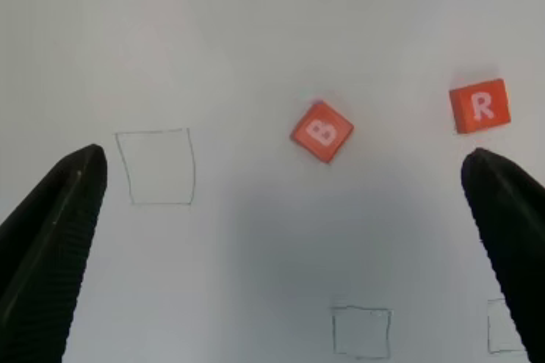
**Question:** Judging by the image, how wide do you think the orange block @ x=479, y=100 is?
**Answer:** 3.3 cm.

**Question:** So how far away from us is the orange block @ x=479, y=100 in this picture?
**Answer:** 30.3 cm.

